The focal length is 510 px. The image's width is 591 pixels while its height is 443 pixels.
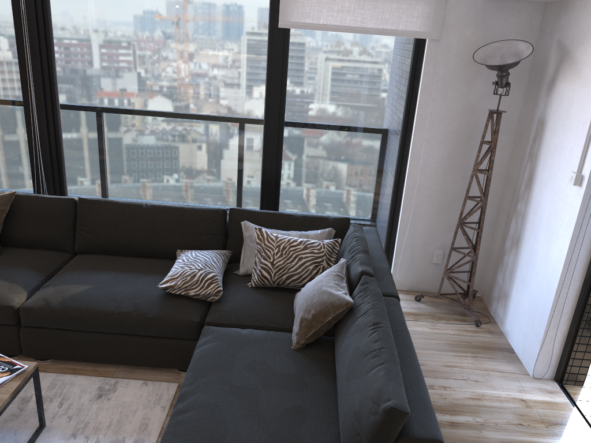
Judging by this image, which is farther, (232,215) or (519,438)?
(232,215)

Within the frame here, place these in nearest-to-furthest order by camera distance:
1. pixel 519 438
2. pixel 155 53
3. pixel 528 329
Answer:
pixel 519 438
pixel 528 329
pixel 155 53

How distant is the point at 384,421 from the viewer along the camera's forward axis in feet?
5.35

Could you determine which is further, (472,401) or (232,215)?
(232,215)

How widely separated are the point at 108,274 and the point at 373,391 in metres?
1.85

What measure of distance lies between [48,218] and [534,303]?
9.92ft

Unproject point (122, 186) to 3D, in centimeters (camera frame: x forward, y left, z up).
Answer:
(377, 128, 32)

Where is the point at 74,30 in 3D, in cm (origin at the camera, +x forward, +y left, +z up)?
(339, 147, 132)

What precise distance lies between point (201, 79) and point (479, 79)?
6.05 ft

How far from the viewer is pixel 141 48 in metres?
3.42

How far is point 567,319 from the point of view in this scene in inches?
111

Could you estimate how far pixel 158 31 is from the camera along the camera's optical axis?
11.1ft

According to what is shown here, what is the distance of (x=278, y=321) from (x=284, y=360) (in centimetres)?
38

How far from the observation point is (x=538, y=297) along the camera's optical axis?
2960mm

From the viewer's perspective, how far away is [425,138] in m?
3.48

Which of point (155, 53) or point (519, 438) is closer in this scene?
point (519, 438)

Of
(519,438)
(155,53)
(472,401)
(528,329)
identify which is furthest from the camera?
(155,53)

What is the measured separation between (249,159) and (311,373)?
6.07 ft

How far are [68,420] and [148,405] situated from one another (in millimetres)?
362

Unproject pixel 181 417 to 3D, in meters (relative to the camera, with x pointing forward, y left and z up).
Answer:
(1.96, 0.44, -0.72)

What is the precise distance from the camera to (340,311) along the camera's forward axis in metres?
2.35

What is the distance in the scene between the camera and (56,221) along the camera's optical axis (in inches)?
128

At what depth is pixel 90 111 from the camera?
3576 mm
